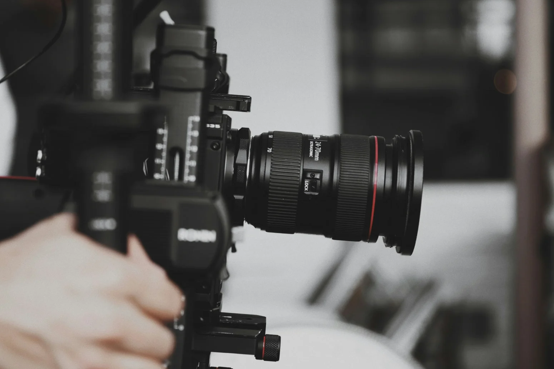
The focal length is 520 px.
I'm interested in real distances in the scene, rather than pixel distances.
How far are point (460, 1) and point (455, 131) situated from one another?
0.56 meters

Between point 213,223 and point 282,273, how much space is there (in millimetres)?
1820

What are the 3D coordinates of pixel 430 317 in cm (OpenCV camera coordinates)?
(53, 46, 183)

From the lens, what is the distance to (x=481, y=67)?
2.27m

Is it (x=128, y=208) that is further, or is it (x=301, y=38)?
(x=301, y=38)

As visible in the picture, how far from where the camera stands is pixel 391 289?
2040mm

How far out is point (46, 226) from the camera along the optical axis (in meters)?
0.29

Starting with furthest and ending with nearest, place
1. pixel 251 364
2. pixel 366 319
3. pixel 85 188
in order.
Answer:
pixel 366 319 > pixel 251 364 > pixel 85 188

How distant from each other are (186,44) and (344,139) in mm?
247

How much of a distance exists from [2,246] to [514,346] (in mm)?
1934

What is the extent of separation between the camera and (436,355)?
1.89m

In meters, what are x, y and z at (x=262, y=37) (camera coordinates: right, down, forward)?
(-0.06, -0.59, 2.06)

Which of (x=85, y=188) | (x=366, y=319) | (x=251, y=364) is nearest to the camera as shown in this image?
(x=85, y=188)

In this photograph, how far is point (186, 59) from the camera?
40cm

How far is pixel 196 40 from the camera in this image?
0.41 metres

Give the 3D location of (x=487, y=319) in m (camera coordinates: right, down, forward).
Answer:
(0.87, 0.56, 2.20)

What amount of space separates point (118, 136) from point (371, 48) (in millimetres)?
2118

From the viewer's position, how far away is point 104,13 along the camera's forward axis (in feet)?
0.91

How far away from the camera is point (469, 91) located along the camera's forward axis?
2277 mm

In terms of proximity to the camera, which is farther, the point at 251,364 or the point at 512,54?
the point at 512,54

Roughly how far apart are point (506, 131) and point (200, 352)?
2.11 m

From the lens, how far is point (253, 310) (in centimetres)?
122

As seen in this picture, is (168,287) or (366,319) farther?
(366,319)
